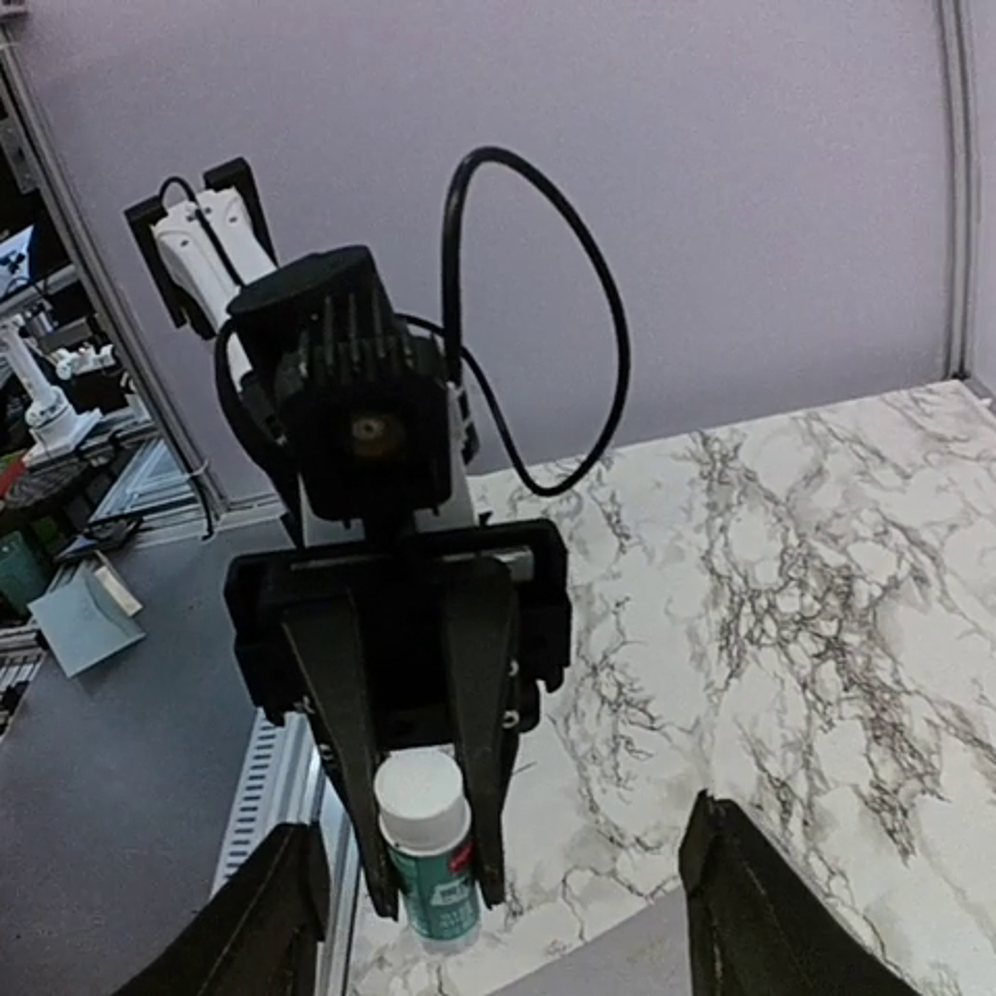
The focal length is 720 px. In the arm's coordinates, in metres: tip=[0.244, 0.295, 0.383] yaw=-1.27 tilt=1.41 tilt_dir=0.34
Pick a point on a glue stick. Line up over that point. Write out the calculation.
Glue stick: pixel (418, 783)
Spot straight below the gripper: below the image
Gap right in the image: about -0.019 m
Gap up in the image: about 0.030 m
Image right, in the arm's axes = (cos(yaw), sin(yaw)) = (cos(-1.27), sin(-1.27)) = (0.296, -0.955)
Image up, in the arm's axes = (-sin(yaw), cos(yaw)) = (0.955, 0.296)
Move = gap right * image right + gap up * image up = -0.019 * (0.296, -0.955) + 0.030 * (0.955, 0.296) = (0.023, 0.027) m
New position = tip + move = (0.244, 0.295) + (0.023, 0.027) = (0.267, 0.322) m
Distance to move = sqrt(0.023^2 + 0.027^2) = 0.035 m
Lined up before the move (within 0.02 m)? 0.035 >= 0.02, so no
